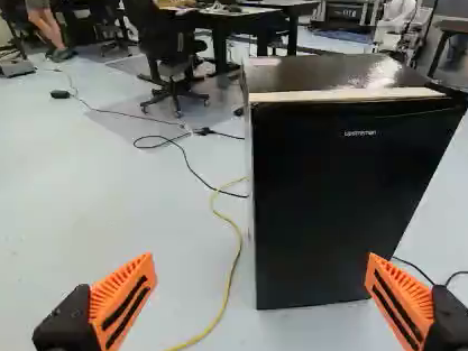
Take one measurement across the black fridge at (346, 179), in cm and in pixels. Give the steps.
Actual span ≈ 46.4 cm
Opposite edges: (250, 183), (430, 177)
Span in pixels = √((430 - 250)² + (183 - 177)²) = 180 px
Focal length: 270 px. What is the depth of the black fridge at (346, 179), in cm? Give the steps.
Depth = focal length × actual span / span in pixels = 270 × 46.4 / 180 = 69.6 cm
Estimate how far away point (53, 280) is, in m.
1.12
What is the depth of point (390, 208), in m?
0.74
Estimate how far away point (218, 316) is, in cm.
100.1
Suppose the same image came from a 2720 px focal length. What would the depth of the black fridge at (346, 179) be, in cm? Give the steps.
Depth = focal length × actual span / span in pixels = 2720 × 46.4 / 180 = 701.2 cm
